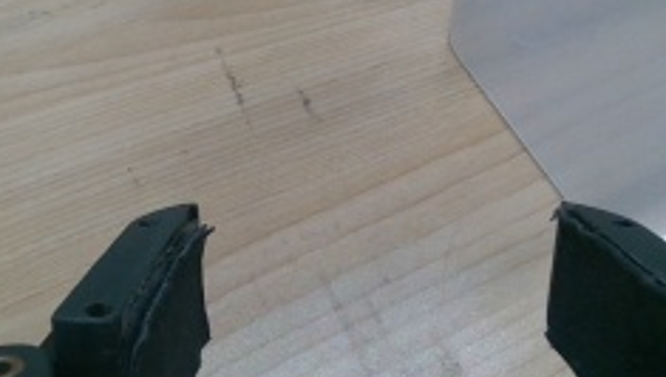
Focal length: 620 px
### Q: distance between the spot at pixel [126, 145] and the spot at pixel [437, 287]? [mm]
113 millimetres or so.

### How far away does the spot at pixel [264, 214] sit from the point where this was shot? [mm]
Its depth is about 191 millimetres.

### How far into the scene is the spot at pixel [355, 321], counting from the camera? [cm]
Depth: 17.2 centimetres.

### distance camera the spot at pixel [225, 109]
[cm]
Estimated at 21.3 centimetres.

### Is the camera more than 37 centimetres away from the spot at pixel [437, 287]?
Nope

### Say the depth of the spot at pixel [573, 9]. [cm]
I'd estimate 15.8 centimetres.

